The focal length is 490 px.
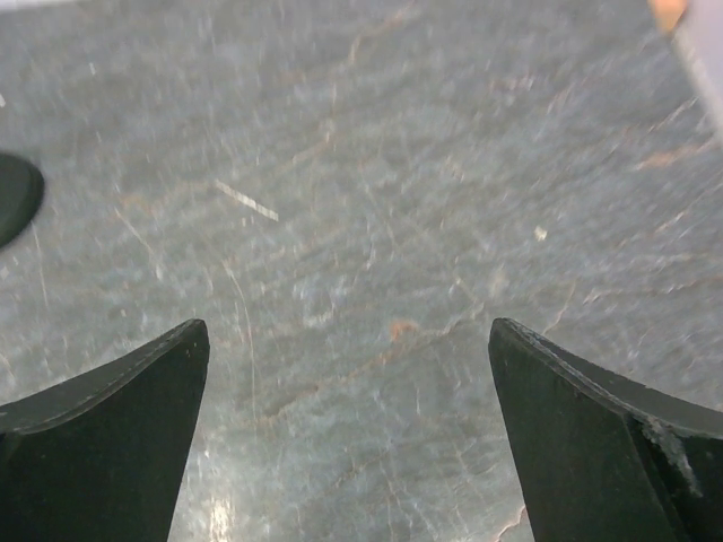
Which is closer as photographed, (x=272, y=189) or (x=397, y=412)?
(x=397, y=412)

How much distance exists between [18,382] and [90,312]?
0.228 ft

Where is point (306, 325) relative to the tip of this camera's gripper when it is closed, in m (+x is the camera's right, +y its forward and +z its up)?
(-0.035, 0.198, -0.022)

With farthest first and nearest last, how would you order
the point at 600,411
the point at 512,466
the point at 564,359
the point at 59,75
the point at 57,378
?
1. the point at 59,75
2. the point at 57,378
3. the point at 512,466
4. the point at 564,359
5. the point at 600,411

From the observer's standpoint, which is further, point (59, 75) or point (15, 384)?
point (59, 75)

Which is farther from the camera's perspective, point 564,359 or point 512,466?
point 512,466

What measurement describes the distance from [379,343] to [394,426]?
0.182ft

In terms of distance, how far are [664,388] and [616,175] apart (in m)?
0.161

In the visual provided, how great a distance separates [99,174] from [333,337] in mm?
268

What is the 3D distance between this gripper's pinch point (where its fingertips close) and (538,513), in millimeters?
70

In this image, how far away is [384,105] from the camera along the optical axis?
16.82 inches

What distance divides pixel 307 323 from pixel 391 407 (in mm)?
83

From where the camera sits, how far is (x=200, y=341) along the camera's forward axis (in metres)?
0.135

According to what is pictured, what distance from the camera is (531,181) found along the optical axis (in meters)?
0.379

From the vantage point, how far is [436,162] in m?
0.395

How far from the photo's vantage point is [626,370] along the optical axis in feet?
1.019

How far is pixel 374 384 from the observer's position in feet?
1.066

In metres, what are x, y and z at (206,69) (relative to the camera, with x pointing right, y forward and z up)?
(-0.152, 0.474, 0.197)

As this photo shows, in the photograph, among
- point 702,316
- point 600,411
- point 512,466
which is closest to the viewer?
point 600,411

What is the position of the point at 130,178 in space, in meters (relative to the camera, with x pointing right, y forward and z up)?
(-0.203, 0.425, 0.081)

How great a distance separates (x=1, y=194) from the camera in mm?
412

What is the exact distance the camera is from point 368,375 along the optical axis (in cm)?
32.8

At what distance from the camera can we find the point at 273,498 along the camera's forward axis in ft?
0.988

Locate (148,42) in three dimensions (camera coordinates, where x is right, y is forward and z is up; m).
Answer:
(-0.222, 0.502, 0.238)

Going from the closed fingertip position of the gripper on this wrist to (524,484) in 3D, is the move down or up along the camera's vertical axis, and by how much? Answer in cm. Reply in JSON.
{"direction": "down", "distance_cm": 3.4}

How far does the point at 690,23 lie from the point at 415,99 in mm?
266

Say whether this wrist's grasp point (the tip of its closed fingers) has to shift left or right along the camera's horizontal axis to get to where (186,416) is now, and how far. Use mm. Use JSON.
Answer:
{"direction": "left", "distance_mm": 41}
